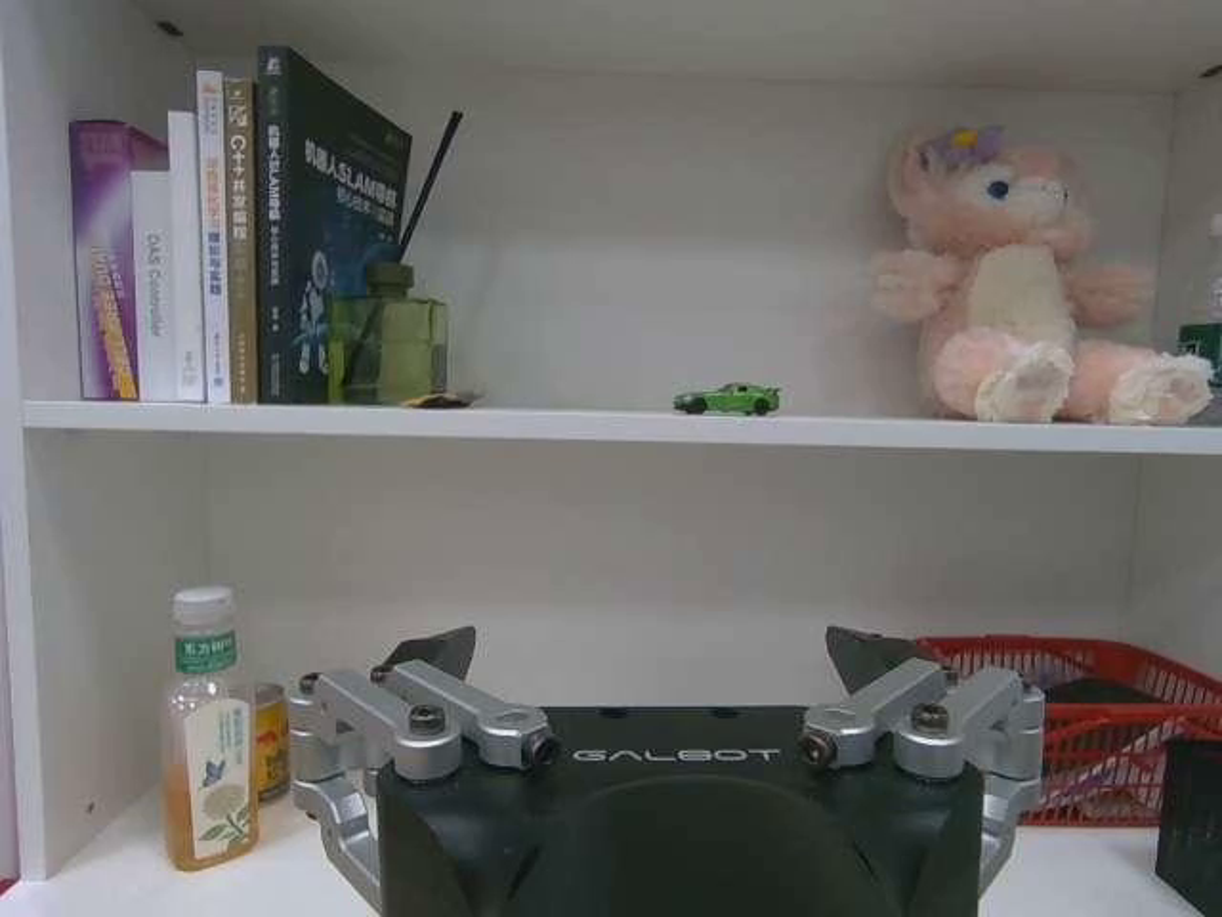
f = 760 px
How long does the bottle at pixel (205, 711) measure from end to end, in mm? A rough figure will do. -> 206
